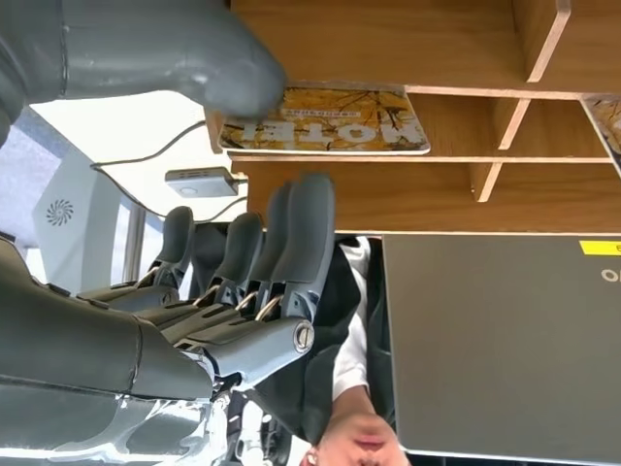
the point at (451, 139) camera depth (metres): 0.163
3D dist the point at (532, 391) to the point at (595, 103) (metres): 0.197
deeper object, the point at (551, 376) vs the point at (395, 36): point at (551, 376)
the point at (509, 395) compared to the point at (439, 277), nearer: point at (509, 395)
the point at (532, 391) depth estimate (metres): 0.273
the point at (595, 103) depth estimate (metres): 0.145
